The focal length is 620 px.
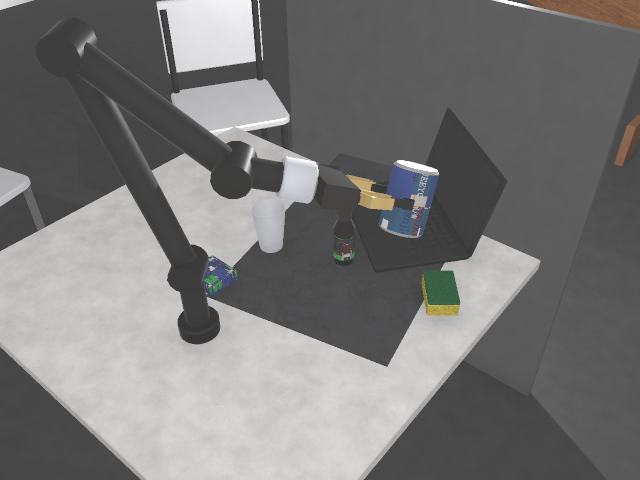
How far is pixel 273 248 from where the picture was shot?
1.401 meters

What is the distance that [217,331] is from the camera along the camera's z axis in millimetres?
1211

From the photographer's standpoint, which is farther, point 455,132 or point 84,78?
point 455,132

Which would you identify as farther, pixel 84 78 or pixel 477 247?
pixel 477 247

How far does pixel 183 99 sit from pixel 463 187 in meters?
1.635

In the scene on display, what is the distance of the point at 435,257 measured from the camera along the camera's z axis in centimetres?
137.3

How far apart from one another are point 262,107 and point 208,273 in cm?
144.1

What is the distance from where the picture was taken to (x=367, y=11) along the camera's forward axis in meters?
1.673

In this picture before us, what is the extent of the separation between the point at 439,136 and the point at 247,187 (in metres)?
0.769

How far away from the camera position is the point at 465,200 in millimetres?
1402

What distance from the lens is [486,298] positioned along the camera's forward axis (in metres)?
1.291

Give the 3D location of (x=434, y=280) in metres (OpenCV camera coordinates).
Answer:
(0.236, 0.083, 1.278)

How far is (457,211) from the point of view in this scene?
56.42 inches

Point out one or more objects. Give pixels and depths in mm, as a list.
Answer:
- sponge (440, 293): 1248 mm
- laptop (450, 208): 1465 mm
- cup (269, 226): 1350 mm
- can (414, 188): 960 mm

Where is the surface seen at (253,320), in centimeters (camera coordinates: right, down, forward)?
(-13.4, 16.2, 124.9)

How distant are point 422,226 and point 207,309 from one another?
0.454 metres

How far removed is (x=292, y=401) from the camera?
1.097 metres

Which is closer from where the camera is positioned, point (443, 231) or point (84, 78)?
point (84, 78)
